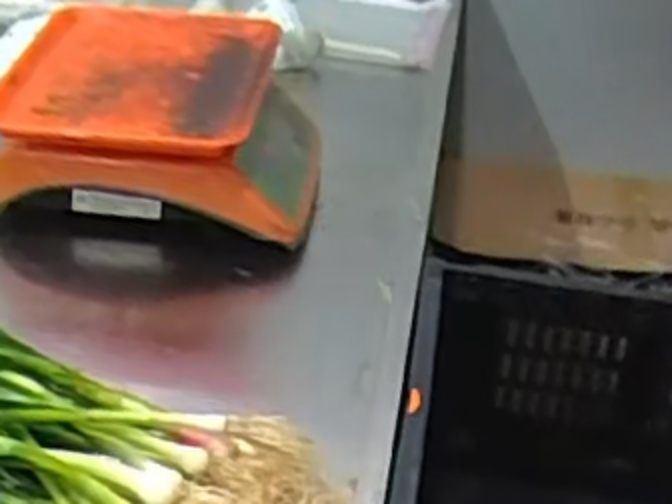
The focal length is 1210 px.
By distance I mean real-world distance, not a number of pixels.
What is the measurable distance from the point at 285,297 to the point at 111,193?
6.85 inches

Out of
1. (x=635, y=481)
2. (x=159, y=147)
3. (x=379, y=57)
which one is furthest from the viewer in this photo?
(x=379, y=57)

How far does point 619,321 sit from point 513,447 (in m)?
0.157

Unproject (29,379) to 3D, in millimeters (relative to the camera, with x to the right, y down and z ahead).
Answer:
(-199, 82, 775)

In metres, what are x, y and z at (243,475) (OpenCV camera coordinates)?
(-0.058, 0.139, 0.751)

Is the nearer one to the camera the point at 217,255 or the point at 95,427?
the point at 95,427

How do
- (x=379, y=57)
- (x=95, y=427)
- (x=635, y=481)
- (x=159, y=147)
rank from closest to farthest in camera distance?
(x=95, y=427) < (x=159, y=147) < (x=635, y=481) < (x=379, y=57)

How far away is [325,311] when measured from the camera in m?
1.046

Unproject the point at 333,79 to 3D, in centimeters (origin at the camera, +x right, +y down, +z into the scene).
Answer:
(-0.4, -19.4, 135.7)

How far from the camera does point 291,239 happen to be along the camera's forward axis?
102.3 centimetres

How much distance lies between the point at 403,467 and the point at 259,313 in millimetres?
312

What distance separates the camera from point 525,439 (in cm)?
107.2

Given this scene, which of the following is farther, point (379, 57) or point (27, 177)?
point (379, 57)

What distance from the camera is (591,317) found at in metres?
1.000

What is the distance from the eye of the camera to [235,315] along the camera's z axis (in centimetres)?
106.4

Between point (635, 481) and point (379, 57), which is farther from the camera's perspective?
point (379, 57)

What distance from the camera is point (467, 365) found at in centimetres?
103.5

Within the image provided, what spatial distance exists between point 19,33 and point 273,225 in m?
0.403

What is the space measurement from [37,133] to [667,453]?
23.73 inches

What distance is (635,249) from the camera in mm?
1817

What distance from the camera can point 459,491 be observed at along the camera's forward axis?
1.088 m

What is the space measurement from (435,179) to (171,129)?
2.431 ft

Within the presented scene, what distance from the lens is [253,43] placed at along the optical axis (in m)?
1.190
